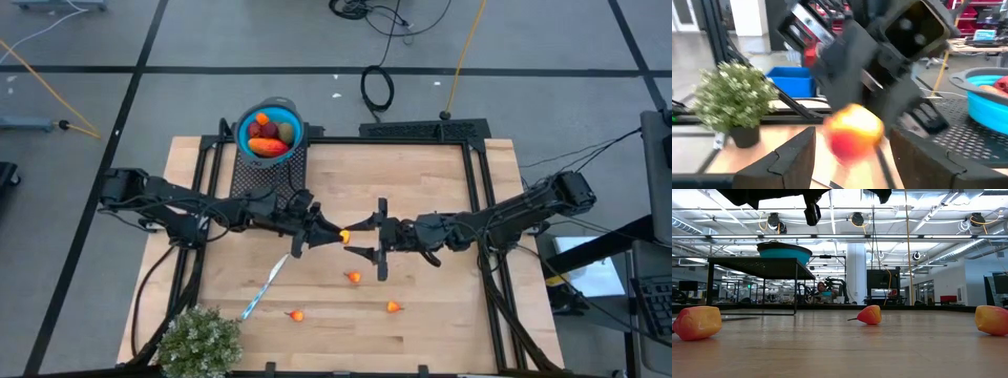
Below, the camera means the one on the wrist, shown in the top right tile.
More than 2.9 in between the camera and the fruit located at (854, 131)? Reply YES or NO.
YES
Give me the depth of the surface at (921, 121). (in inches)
Around 7.7 in.
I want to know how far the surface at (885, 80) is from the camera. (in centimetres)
About 18.4 cm.
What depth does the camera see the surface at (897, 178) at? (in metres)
It's about 0.421 m away.
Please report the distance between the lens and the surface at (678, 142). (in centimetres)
It's 50.9 cm away.
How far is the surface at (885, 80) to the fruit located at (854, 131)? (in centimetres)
Around 9.6 cm, point to point.
